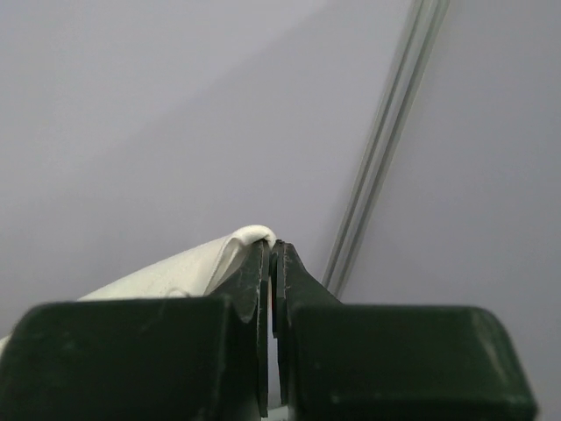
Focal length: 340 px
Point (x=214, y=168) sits four hundred thirty-five millimetres from the camera.
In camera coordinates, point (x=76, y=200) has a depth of three hundred eighty-six millimetres.
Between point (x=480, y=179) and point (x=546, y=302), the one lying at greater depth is point (x=480, y=179).
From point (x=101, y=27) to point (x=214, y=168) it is one hundred eighty-six millimetres.
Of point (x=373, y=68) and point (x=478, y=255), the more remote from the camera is point (x=373, y=68).
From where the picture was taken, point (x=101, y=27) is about three hundred twenty-three millimetres away.
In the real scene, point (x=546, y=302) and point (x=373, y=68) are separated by three hundred thirty-seven millimetres, point to point.
